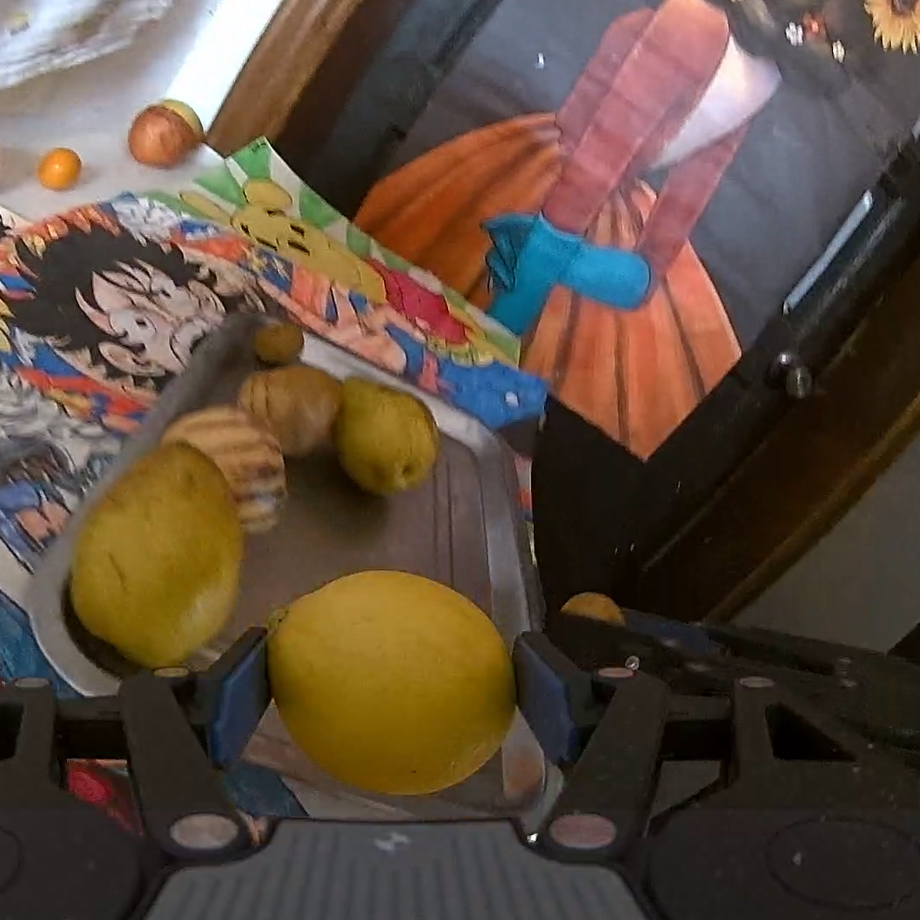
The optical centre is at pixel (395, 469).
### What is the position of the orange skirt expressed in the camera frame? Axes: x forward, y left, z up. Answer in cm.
(92.6, -36.3, 17.5)

